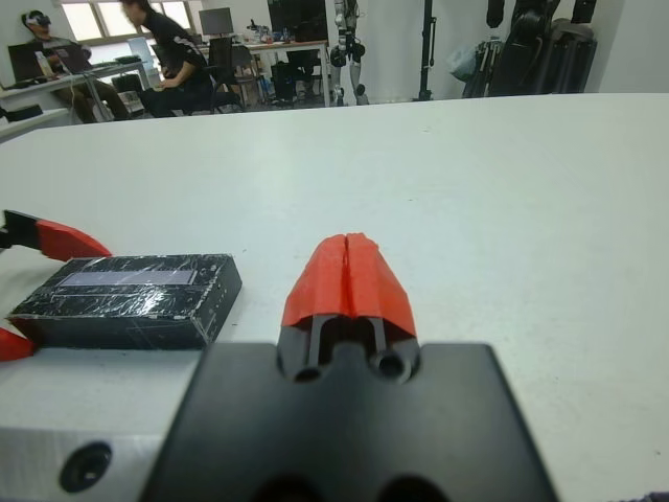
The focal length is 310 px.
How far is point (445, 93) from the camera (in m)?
2.49
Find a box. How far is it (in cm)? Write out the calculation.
Location: (119, 302)
Edge pixels: (23, 302), (233, 302)
Apparent size = 233 − 23 = 210 px
Physical size ≈ 11.3 cm
Distance from the camera = focal length × physical size ÷ apparent size = 310 × 11.3 ÷ 210 = 16.7 cm
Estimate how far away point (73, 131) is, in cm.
65.3
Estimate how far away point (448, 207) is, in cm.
26.2
